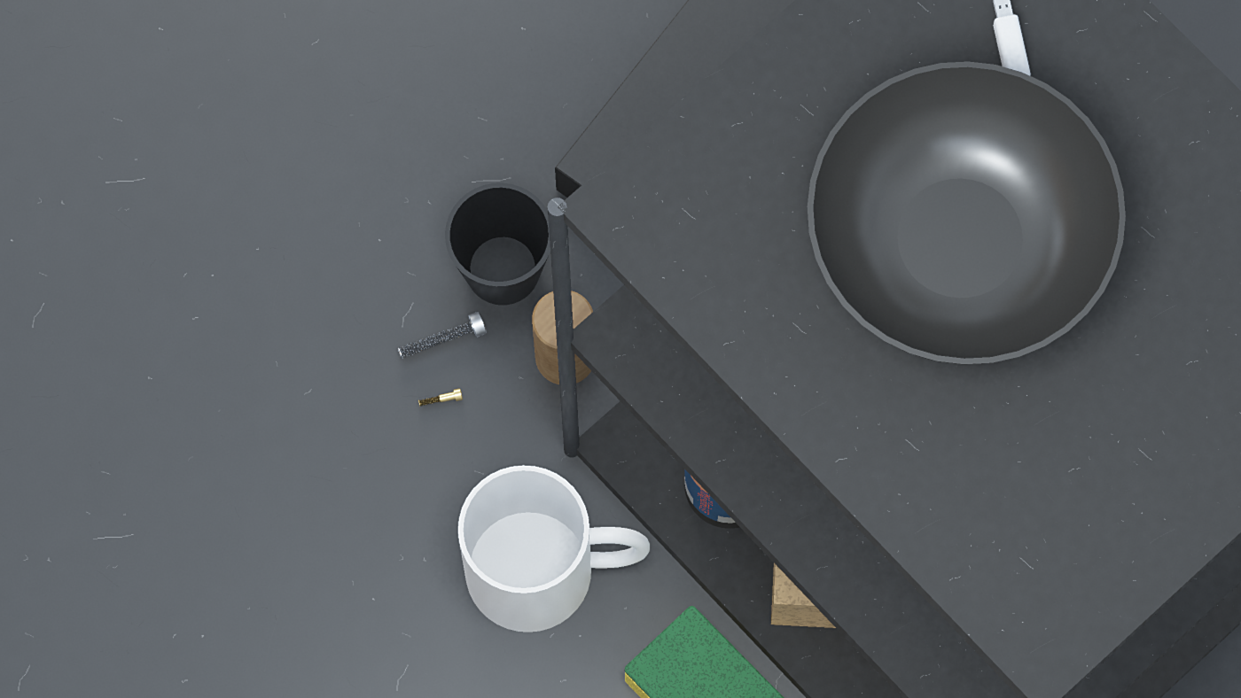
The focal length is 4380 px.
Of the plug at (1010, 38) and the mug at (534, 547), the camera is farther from the mug.
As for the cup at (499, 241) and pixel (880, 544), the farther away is the cup at (499, 241).
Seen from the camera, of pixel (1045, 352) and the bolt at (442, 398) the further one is the bolt at (442, 398).
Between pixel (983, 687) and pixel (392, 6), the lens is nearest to pixel (983, 687).
